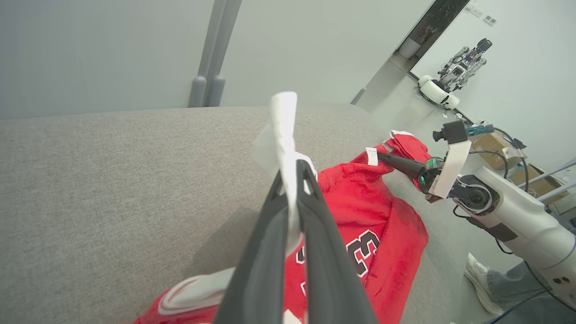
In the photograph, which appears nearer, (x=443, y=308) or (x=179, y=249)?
(x=179, y=249)

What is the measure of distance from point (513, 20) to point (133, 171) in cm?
411.4

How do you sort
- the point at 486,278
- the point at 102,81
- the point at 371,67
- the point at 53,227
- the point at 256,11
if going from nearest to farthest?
the point at 53,227 < the point at 102,81 < the point at 256,11 < the point at 486,278 < the point at 371,67

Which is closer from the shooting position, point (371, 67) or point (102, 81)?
point (102, 81)

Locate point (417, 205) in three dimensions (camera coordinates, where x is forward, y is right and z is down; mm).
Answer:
(453, 270, 109)

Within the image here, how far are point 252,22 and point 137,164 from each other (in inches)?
21.09

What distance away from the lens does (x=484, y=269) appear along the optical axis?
2.899 ft

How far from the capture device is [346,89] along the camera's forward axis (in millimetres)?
1192

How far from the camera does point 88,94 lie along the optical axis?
488 mm

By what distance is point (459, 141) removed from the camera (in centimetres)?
31.0

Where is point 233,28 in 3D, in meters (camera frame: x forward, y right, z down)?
(0.589, -0.150, -0.343)

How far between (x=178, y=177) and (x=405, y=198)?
420mm

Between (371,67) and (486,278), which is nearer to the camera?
(486,278)

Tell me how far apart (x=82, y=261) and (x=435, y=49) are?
420.2cm

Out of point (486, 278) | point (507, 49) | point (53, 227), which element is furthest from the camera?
point (507, 49)

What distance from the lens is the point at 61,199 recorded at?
0.609 feet

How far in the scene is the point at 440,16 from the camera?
3.445 meters

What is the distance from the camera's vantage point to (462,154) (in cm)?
29.6

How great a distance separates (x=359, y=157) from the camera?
0.404 meters

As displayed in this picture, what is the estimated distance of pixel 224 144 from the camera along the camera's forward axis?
32.0cm

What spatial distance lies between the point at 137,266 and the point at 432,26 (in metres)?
4.774

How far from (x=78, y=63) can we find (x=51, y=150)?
1.133 feet

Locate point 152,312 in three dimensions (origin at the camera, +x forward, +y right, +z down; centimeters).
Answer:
(15.9, -10.4, 12.1)
